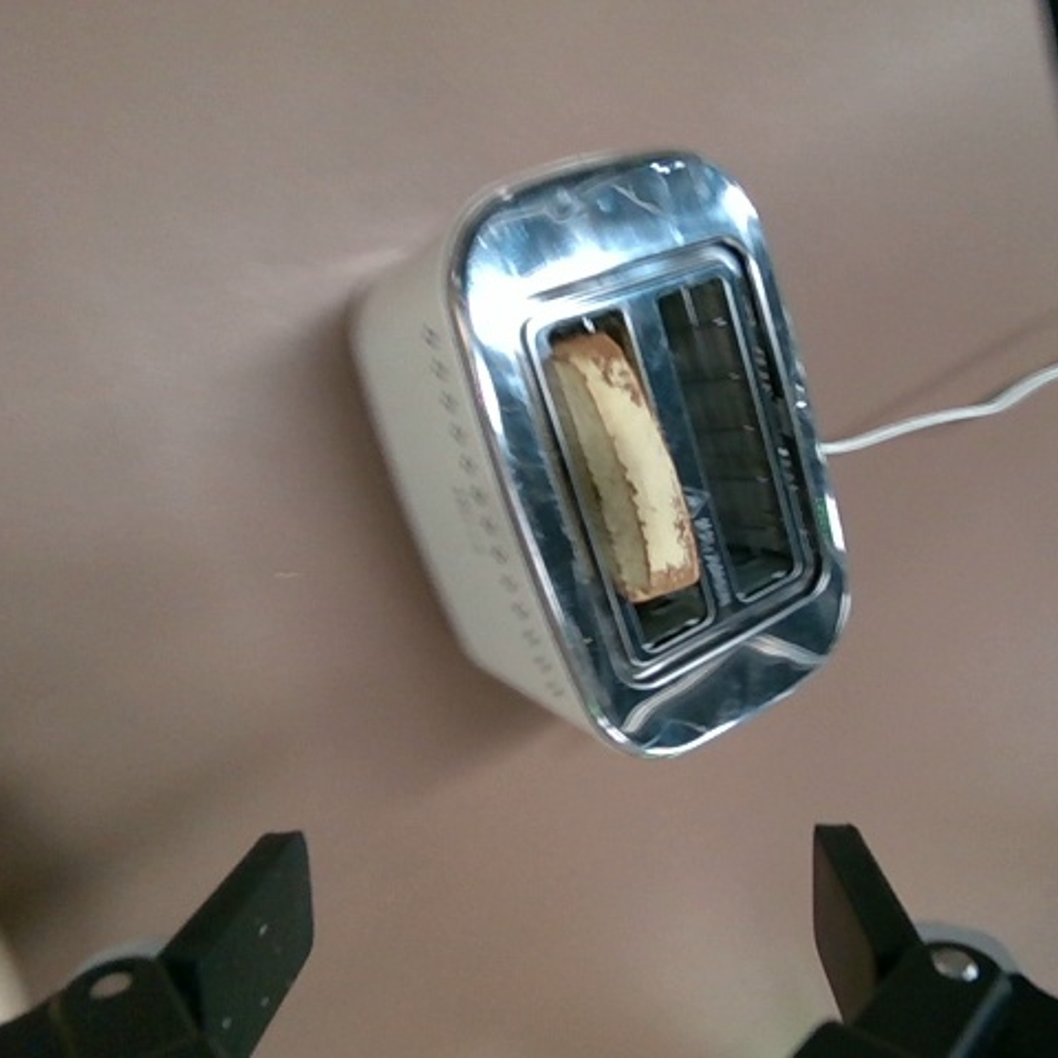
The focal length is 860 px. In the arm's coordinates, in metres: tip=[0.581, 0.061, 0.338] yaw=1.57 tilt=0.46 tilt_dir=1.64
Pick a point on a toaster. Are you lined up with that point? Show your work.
Toaster: pixel (618, 265)
Spot straight below the gripper: (323, 598)
Gap right in the picture ≈ 0.094 m
Gap up in the picture ≈ 0.151 m
Picture right, in the arm's axes = (cos(yaw), sin(yaw)) = (cos(1.57), sin(1.57)) = (0.001, 1.000)
Picture up, in the arm's axes = (-sin(yaw), cos(yaw)) = (-1.000, 0.001)
Move = gap right × picture right + gap up × picture up = 0.094 × (0.001, 1.000) + 0.151 × (-1.000, 0.001) = (-0.151, 0.094) m
New position = tip + move = (0.581, 0.061) + (-0.151, 0.094) = (0.430, 0.155) m
Distance to move = √((-0.151)² + 0.094²) = 0.178 m
Lined up (within 0.02 m)? 0.178 ≥ 0.02, so no
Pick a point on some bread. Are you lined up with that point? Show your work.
Bread: pixel (642, 530)
Spot straight below the gripper: (323, 598)
Gap right in the picture ≈ 0.096 m
Gap up in the picture ≈ 0.046 m
Picture right, in the arm's axes = (cos(yaw), sin(yaw)) = (cos(1.57), sin(1.57)) = (0.001, 1.000)
Picture up, in the arm's axes = (-sin(yaw), cos(yaw)) = (-1.000, 0.001)
Move = gap right × picture right + gap up × picture up = 0.096 × (0.001, 1.000) + 0.046 × (-1.000, 0.001) = (-0.046, 0.096) m
New position = tip + move = (0.581, 0.061) + (-0.046, 0.096) = (0.535, 0.157) m
Distance to move = √((-0.046)² + 0.096²) = 0.106 m
Lined up (within 0.02 m)? 0.106 ≥ 0.02, so no
